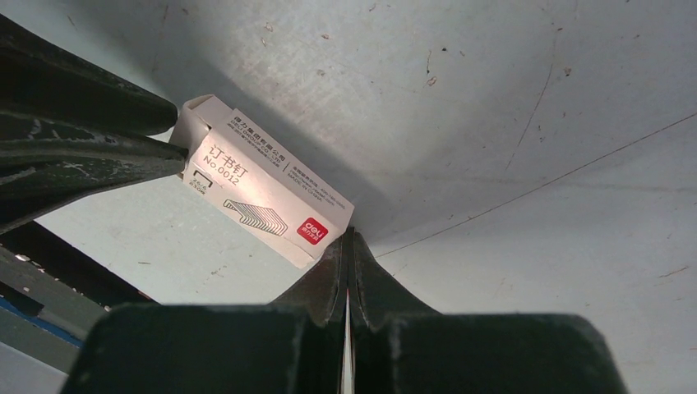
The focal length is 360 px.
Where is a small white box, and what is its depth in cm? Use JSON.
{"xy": [245, 174], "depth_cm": 11.5}
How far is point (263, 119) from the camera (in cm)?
12.2
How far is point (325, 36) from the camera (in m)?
0.102
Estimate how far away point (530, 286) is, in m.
0.154
